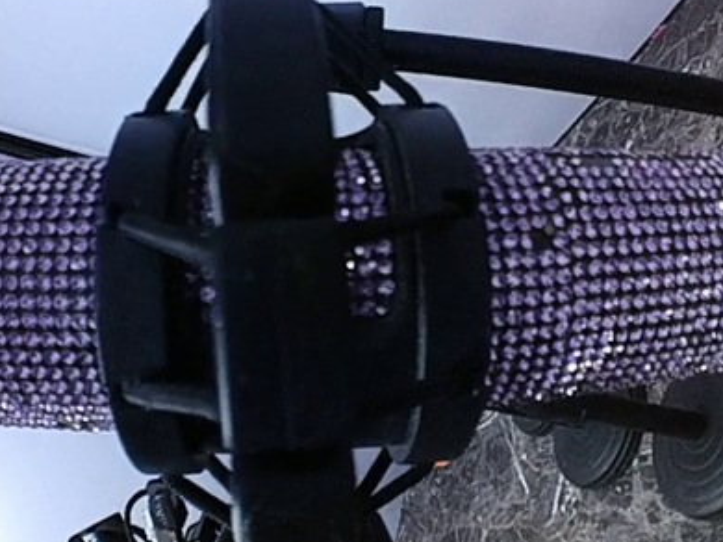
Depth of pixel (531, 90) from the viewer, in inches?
26.5 in from the camera.

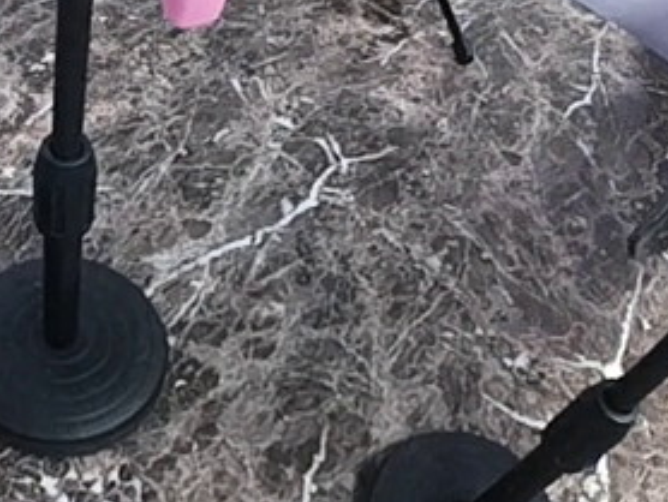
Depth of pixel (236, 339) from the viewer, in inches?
17.0 in from the camera.

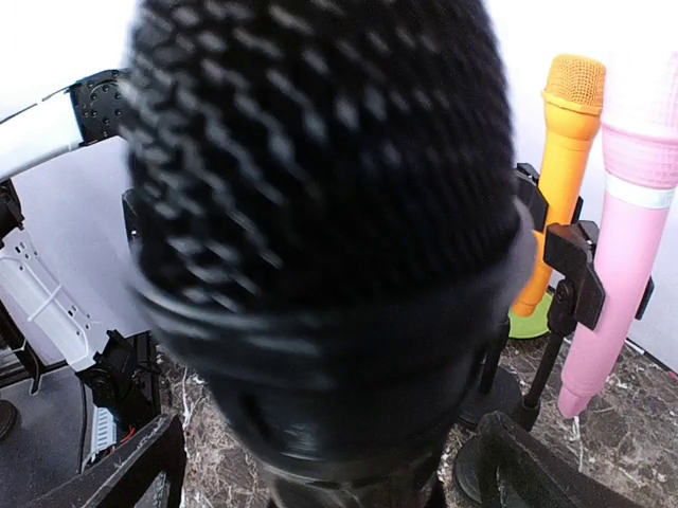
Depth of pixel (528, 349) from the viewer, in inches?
19.5 in from the camera.

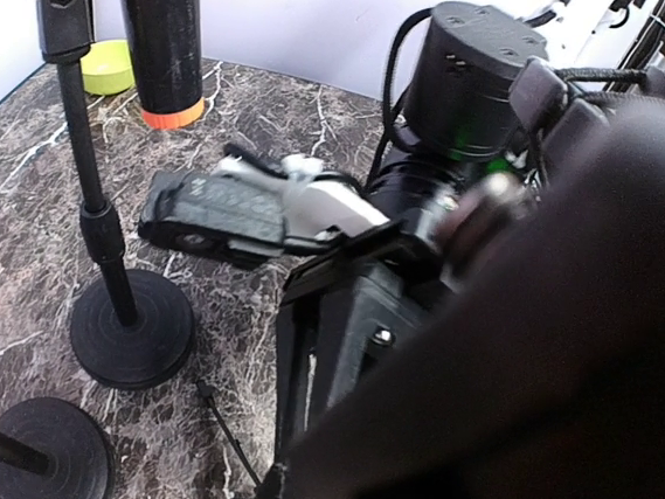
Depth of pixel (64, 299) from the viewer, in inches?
11.8 in from the camera.

